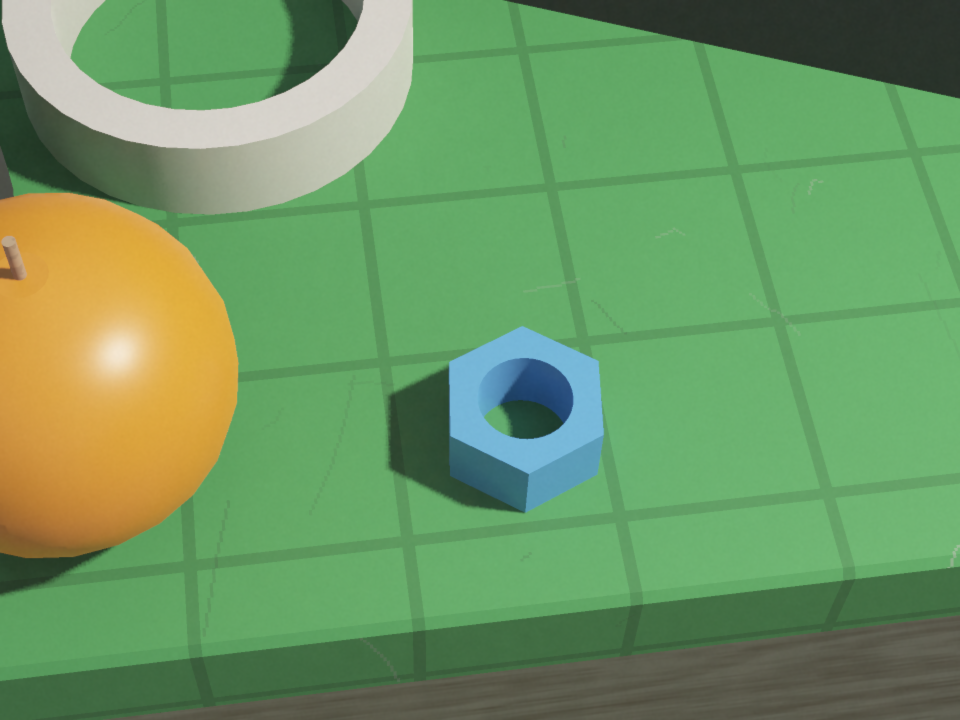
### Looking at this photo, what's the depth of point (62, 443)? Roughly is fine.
310 millimetres

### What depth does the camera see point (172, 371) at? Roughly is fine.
320 millimetres

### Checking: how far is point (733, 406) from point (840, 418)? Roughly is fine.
24 millimetres

